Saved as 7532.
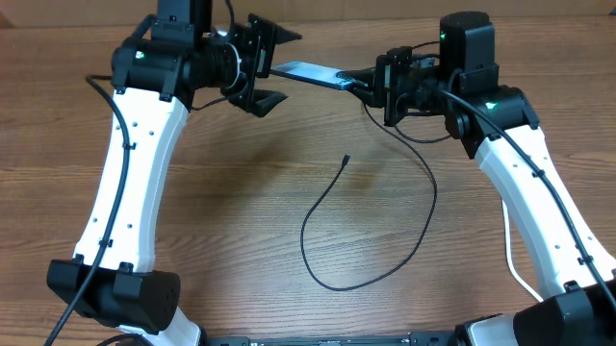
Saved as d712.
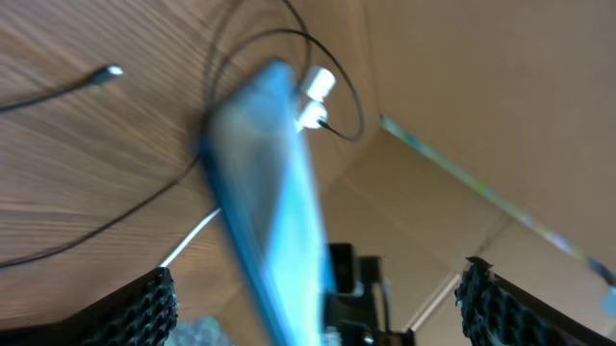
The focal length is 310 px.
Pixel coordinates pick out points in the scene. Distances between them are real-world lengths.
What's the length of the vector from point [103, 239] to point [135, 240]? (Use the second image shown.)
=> 56 mm.
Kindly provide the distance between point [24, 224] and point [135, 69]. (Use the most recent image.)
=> 220 mm.
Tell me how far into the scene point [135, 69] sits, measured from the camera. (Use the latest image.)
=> 340 mm.
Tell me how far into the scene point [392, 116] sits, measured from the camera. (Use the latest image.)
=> 914 mm.
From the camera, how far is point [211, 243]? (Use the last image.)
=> 687 mm.
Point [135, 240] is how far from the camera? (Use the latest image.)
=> 507 mm.
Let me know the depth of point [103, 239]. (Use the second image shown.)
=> 456 mm.
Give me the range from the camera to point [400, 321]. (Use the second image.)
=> 851 mm.
